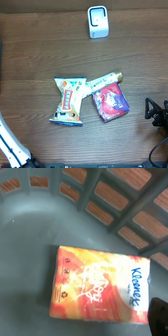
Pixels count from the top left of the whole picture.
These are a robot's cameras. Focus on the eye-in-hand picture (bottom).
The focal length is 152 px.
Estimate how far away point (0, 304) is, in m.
0.14
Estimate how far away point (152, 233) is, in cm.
11.4
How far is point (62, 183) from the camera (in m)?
0.13
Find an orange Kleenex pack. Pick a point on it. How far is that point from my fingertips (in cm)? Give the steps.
Where the fingertips would meet: pixel (64, 306), depth ≈ 9.5 cm
Orange Kleenex pack: pixel (101, 285), depth ≈ 10.5 cm
Ahead = object depth - fingertip depth = 10.5 - 9.5 = 1.0 cm
Right of the fingertips ≈ 2.5 cm
Down from the fingertips ≈ -1.1 cm
Distance = √(ahead² + right² + down²) = √(1.0² + 2.5² + (-1.1)²) = 2.9 cm
